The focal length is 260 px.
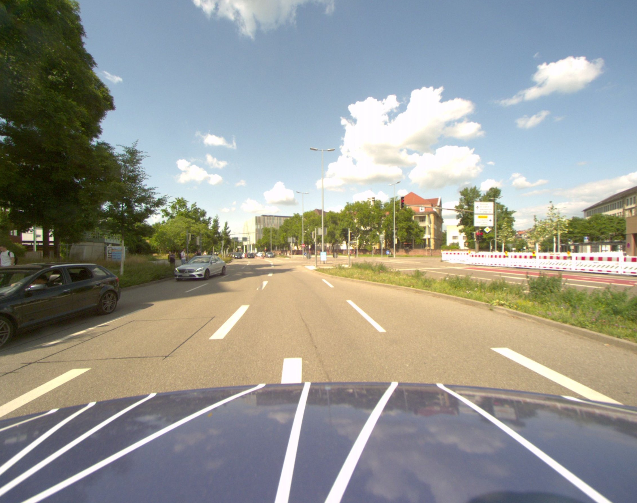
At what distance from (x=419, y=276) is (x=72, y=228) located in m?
19.6

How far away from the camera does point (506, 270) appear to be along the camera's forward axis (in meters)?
18.7

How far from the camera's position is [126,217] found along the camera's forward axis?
11.6m

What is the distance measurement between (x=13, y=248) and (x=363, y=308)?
3875 cm

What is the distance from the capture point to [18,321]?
14.8 ft

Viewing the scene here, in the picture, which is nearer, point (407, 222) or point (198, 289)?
point (198, 289)

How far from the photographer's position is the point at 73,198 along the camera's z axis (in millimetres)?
16049

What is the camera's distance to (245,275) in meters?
18.1

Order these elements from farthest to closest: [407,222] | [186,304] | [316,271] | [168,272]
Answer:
[407,222] > [316,271] > [168,272] > [186,304]

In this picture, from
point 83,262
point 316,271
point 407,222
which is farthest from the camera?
point 407,222

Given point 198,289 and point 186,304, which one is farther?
point 198,289

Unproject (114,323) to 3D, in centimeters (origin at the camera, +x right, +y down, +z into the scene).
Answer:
(-512, 181, 623)

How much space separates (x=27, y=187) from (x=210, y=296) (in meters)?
11.4

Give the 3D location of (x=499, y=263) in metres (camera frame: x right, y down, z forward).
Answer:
(14.97, 1.00, 22.04)

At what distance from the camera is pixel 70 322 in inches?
220

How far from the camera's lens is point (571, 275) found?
15.2m

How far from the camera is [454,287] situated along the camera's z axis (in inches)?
326

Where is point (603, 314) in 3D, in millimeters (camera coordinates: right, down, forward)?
(5690, 1264, 5381)

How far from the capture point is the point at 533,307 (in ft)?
22.9

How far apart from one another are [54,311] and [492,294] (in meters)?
11.0

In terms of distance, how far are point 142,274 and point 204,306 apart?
780cm

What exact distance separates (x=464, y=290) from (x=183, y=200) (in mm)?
70486

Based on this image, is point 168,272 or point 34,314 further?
point 168,272
